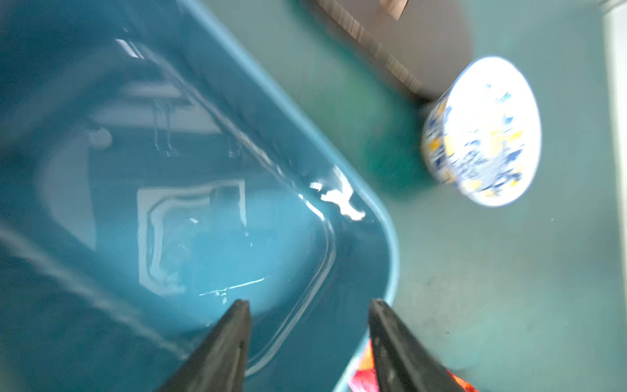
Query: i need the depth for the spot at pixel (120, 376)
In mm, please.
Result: approx. 139 mm
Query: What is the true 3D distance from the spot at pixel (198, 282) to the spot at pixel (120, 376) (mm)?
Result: approx. 67 mm
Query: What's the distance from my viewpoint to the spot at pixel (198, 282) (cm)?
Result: approx. 15.4 cm
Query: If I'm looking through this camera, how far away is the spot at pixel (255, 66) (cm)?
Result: approx. 11.0 cm
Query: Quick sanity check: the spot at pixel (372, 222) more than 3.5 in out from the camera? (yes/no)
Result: yes
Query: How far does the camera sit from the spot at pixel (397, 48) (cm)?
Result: approx. 19.8 cm
